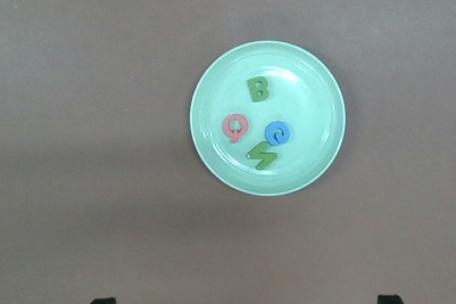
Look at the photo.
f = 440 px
For the mint green plate seen at 267,105, the width is 19.8 centimeters.
